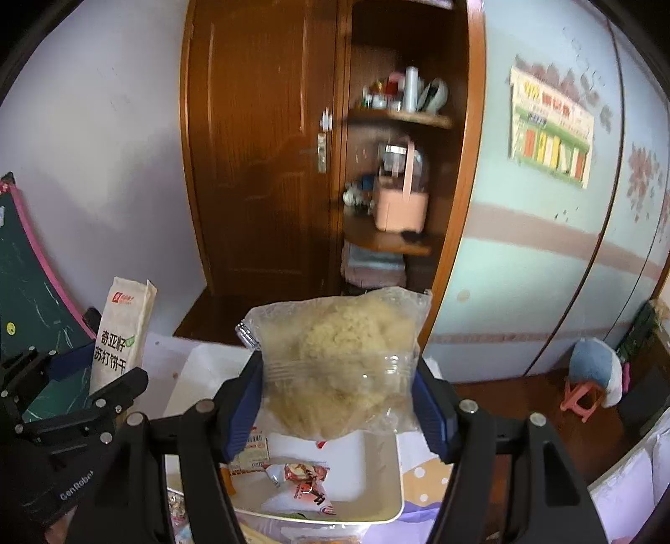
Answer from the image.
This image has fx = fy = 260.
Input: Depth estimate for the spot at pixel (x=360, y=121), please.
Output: It's roughly 103.9 cm from the lens.
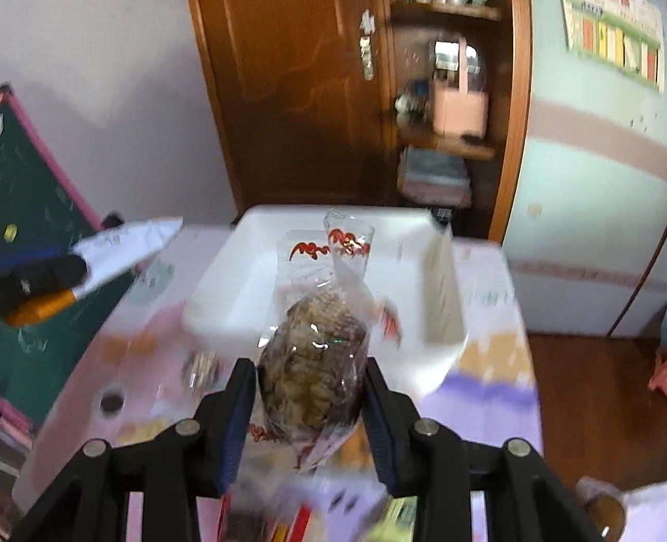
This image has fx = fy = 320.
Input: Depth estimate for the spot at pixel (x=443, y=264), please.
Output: It's roughly 43.5 cm from the lens.
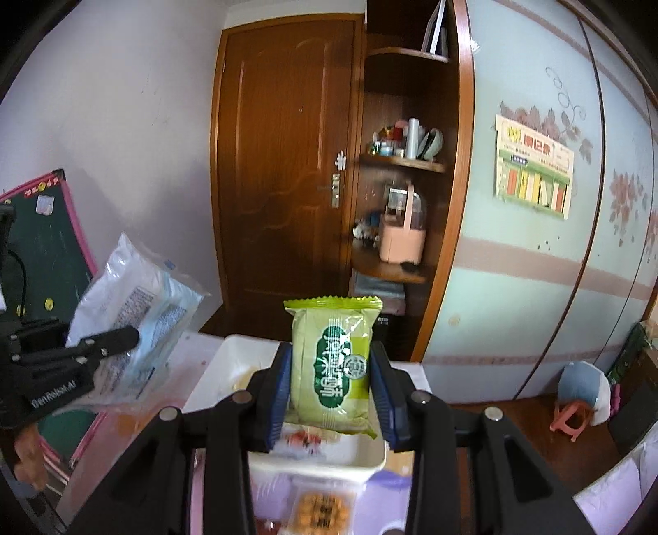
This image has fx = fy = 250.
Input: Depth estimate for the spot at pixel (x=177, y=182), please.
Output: It's roughly 108.8 cm from the lens.
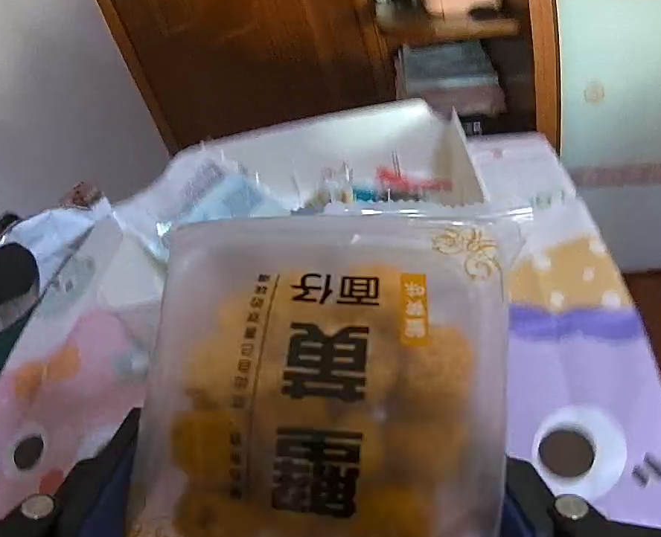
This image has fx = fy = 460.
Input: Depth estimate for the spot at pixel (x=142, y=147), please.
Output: It's roughly 157.1 cm from the lens.
